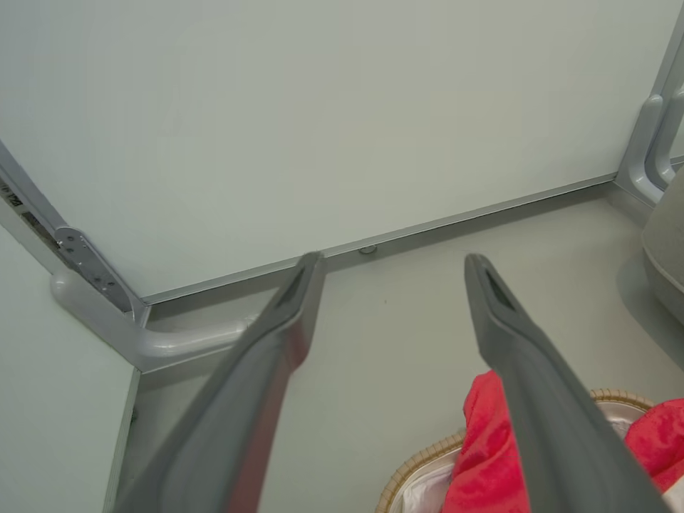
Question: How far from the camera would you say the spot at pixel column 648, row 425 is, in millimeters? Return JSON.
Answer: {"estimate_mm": 265}

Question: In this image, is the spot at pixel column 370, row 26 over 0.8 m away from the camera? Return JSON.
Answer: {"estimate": false}

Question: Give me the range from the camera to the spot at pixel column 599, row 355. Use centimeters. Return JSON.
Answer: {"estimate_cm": 47.2}

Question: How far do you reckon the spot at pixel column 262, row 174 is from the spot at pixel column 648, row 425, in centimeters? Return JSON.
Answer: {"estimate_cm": 51.7}

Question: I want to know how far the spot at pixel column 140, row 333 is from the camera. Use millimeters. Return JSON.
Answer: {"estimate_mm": 492}

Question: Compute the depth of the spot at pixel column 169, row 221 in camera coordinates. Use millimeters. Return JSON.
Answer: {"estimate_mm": 525}

